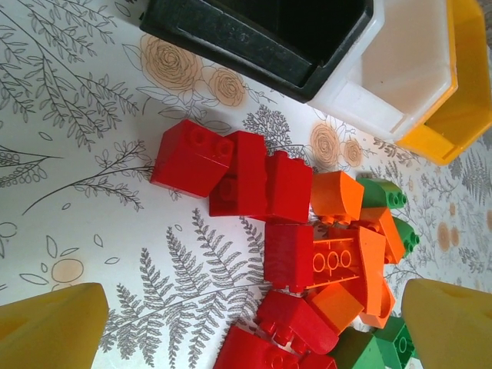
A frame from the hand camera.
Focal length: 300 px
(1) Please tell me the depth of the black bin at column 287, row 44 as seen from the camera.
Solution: Estimated at 180 millimetres.
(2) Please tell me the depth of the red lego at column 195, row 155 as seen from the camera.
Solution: Estimated at 154 millimetres.
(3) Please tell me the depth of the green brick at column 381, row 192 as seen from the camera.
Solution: Estimated at 268 millimetres.
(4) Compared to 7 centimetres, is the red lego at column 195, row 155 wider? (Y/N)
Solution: N
